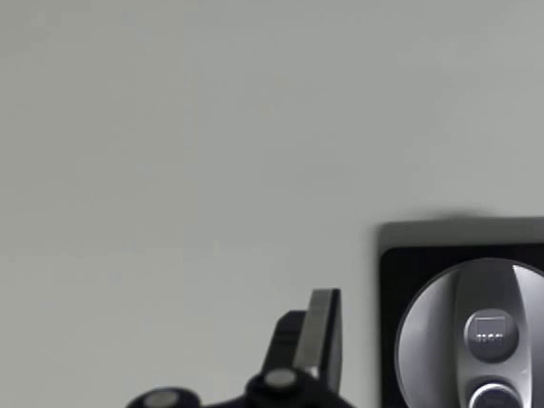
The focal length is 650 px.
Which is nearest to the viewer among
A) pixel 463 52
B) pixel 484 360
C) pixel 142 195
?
pixel 484 360

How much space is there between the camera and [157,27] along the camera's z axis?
30.0 cm

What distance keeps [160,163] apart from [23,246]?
0.230 ft

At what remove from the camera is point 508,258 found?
9.34 inches

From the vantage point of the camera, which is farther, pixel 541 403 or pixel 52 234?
pixel 52 234

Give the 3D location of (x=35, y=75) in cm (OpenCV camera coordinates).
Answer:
(-10.2, -5.6, 31.4)

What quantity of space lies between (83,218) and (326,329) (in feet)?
0.616

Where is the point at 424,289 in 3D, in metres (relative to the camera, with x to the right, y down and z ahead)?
(0.059, 0.033, 0.244)

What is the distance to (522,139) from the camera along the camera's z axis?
244mm

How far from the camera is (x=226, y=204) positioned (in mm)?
280

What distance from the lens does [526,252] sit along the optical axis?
23.6cm

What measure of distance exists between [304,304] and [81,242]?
0.102 meters

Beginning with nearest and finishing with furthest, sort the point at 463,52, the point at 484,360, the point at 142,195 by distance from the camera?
the point at 484,360
the point at 463,52
the point at 142,195

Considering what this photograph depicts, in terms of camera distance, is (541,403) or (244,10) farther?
(244,10)

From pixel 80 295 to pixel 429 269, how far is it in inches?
5.87

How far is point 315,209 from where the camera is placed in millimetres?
268

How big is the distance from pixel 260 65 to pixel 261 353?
0.120 metres

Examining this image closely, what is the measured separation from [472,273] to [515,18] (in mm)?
104

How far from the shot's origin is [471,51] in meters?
0.256

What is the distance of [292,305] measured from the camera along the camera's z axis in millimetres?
266

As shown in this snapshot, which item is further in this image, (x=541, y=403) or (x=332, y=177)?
(x=332, y=177)

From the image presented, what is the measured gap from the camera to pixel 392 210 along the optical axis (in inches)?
10.13

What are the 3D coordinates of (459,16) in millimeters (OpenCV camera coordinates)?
(76, -76, 259)
